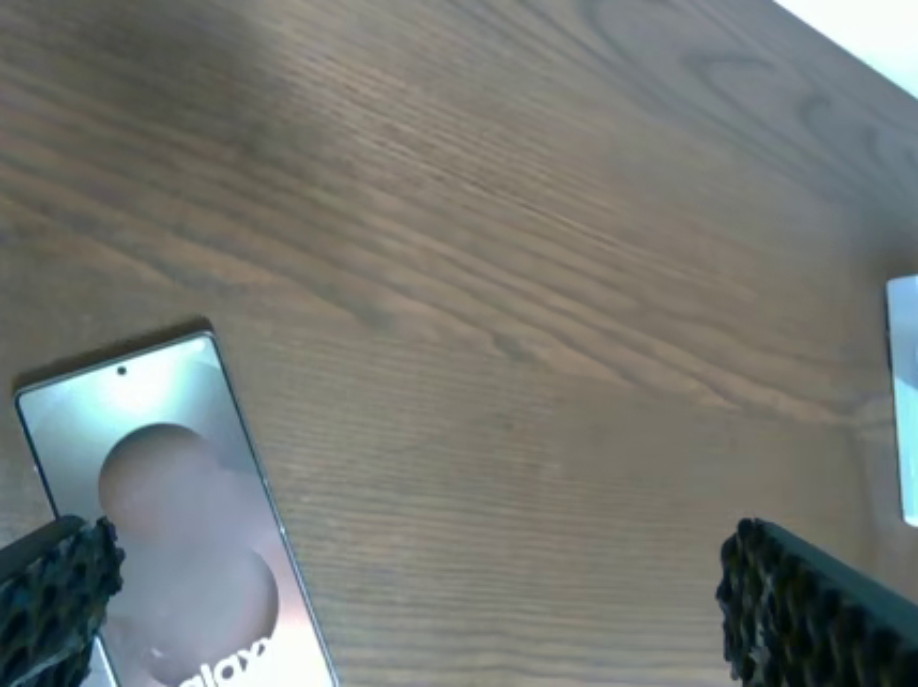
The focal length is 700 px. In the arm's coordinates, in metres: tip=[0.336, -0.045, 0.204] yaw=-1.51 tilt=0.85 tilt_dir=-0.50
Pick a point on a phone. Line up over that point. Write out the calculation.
Phone: at (142, 444)
Going straight down, the gripper lands at: (140, 501)
Offset right in the image ≈ -0.002 m
Offset up in the image ≈ 0.022 m
Image right, in the arm's axes = (cos(yaw), sin(yaw)) = (cos(-1.51), sin(-1.51)) = (0.061, -0.998)
Image up, in the arm's axes = (-sin(yaw), cos(yaw)) = (0.998, 0.061)
Move = offset right × image right + offset up × image up = -0.002 × (0.061, -0.998) + 0.022 × (0.998, 0.061) = (0.022, 0.003) m
New position = tip + move = (0.336, -0.045) + (0.022, 0.003) = (0.358, -0.042) m
Distance to move = √(0.022² + 0.003²) = 0.022 m
Lined up to begin with (within 0.02 m)? 0.022 ≥ 0.02, so no
